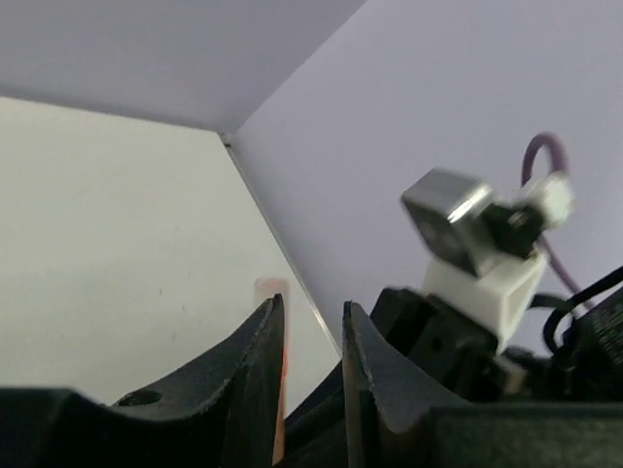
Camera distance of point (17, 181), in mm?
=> roughly 568 mm
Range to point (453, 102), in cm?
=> roughly 76.4 cm
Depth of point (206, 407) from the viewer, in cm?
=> roughly 6.6 cm
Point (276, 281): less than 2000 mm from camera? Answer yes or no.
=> yes
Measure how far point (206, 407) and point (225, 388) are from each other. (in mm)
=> roughly 14 mm
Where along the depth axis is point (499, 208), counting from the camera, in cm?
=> roughly 19.4 cm
